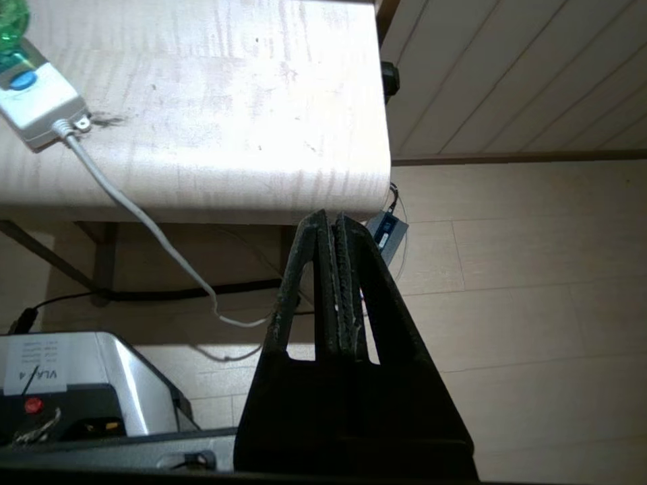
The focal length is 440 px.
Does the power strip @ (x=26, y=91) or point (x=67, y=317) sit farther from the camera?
Point (x=67, y=317)
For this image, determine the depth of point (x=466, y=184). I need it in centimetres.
126.0 cm
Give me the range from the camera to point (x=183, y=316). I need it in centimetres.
97.6 cm
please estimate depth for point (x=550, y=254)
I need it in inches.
47.8 in
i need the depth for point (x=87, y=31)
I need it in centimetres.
36.5 cm
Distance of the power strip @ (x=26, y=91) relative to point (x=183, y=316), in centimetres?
73.9 cm
